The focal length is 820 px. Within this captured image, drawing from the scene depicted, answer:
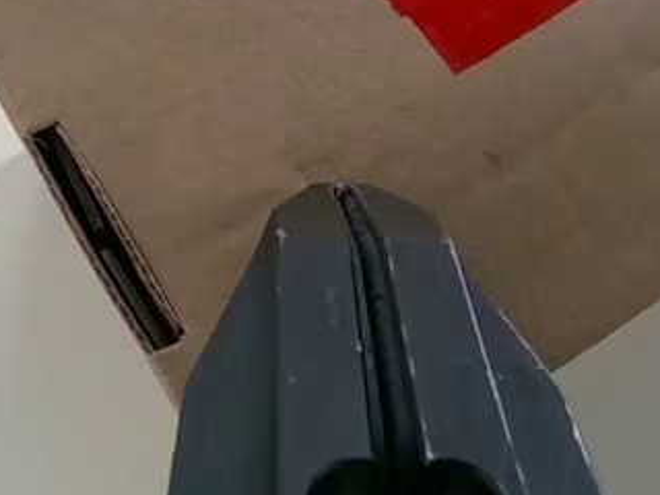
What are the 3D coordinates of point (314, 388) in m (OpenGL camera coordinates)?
(-0.001, -0.010, -0.062)

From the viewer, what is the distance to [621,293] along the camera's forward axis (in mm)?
98

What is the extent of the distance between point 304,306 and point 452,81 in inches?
1.92

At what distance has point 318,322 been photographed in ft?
0.219

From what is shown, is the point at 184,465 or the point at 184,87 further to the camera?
the point at 184,87

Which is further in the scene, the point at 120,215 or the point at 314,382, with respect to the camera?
the point at 120,215

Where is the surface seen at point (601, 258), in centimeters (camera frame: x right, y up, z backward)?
(3.2, -0.1, -9.9)

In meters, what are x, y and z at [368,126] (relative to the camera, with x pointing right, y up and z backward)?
(0.005, 0.015, -0.103)

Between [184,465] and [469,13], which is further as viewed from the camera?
[469,13]

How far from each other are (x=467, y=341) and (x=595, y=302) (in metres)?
0.036

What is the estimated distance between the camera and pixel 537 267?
0.099 m

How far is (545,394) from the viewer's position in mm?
65

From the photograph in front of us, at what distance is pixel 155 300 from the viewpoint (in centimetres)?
9.8

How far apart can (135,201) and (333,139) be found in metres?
0.026

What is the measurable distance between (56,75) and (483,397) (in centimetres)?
7.0

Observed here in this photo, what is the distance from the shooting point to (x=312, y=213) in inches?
3.31

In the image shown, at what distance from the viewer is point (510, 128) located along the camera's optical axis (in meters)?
0.104

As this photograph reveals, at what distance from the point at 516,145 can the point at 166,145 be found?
0.044m

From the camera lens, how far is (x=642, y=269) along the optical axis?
98mm

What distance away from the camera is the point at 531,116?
0.104 meters
